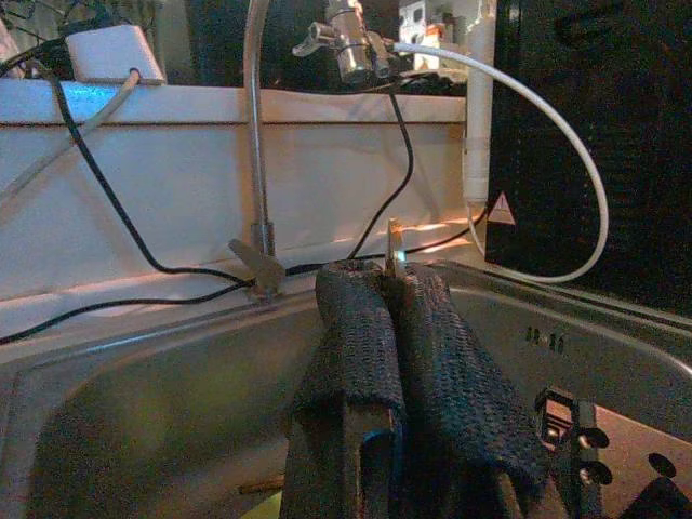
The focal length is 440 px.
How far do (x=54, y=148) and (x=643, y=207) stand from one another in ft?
1.874

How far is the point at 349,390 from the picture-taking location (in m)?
0.059

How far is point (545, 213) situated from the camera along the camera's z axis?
1.760 feet

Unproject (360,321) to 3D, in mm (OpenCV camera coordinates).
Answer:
(2, 10, 72)

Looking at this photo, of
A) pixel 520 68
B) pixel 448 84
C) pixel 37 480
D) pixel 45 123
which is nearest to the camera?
pixel 37 480

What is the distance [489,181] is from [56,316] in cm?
53.8

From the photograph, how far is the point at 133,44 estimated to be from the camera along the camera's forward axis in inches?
16.16

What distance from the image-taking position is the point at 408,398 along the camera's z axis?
64mm

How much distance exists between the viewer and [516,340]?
50.9cm

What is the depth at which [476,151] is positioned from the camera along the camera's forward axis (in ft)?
2.016

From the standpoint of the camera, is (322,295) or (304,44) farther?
(304,44)

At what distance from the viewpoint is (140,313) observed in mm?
486

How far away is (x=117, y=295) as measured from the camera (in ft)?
1.565

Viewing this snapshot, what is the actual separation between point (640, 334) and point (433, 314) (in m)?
0.438

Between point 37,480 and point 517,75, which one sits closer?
point 37,480

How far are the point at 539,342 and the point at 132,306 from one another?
452 millimetres

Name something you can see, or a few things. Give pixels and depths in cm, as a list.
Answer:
- thin metal utensil (391, 247): 10.1 cm

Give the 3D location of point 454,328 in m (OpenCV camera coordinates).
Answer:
(0.017, 0.011, 0.072)
